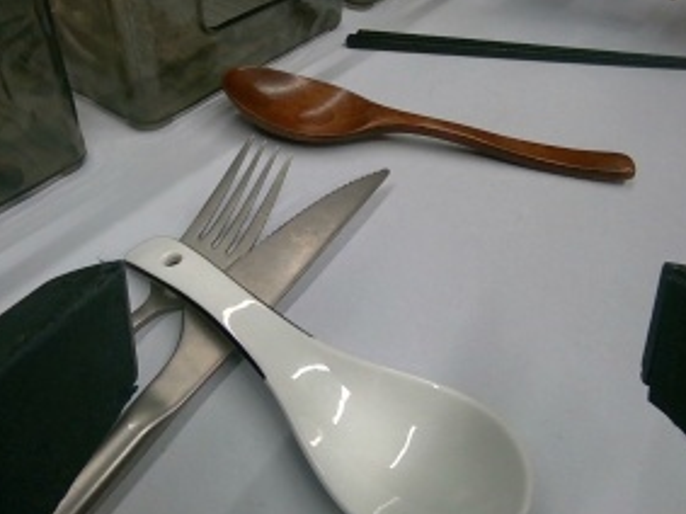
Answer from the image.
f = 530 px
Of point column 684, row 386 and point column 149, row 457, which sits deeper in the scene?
Point column 149, row 457.
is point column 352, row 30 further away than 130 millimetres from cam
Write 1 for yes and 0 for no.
1
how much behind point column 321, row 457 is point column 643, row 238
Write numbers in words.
Eighty-four millimetres.
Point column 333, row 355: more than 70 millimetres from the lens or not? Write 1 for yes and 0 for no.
1
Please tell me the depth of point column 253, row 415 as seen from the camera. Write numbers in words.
One hundred forty-three millimetres.
